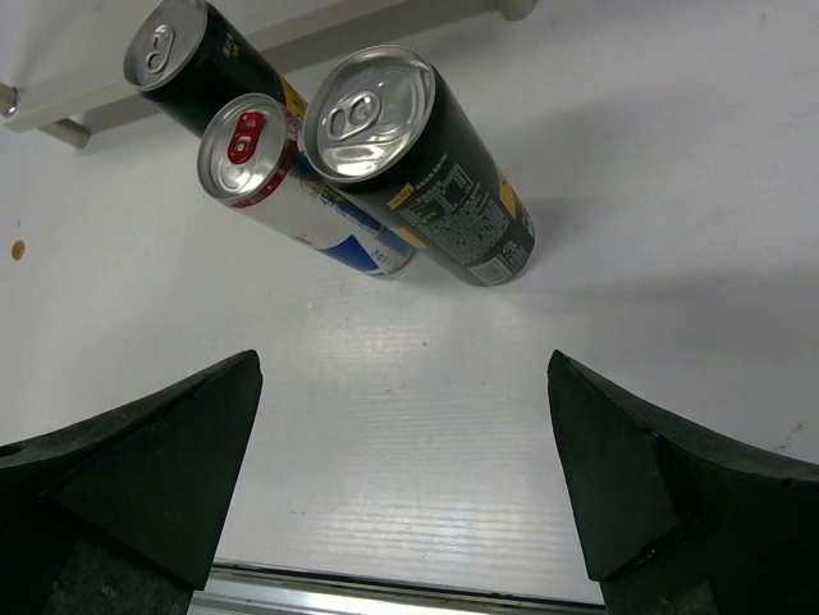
Projected onto the approach axis, the distance from the fingertips to the dark can located at <390, 140> comes to 7.2 centimeters.
The left/right displacement of the dark can located at <390, 140> relative to the tool tip is 0.5 centimeters left.
The separation between the fingertips and the silver can located at <254, 169> measures 12.2 centimeters.
